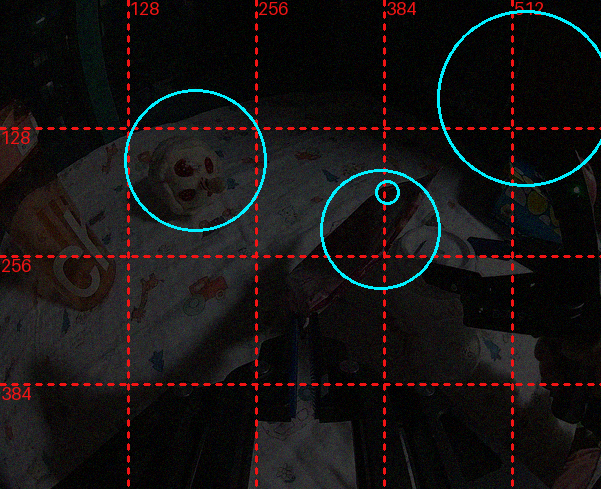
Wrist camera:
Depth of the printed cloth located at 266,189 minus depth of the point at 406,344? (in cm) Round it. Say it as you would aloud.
Twelve centimetres.
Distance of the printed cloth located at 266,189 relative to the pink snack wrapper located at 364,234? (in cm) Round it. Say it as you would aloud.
Nineteen centimetres.
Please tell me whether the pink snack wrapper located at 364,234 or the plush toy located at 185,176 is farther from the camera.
The plush toy.
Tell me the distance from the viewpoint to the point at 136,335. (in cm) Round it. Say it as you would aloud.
Seventeen centimetres.
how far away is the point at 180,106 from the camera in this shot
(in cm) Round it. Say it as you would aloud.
Thirty-six centimetres.
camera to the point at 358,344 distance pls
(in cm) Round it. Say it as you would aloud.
Eighteen centimetres.
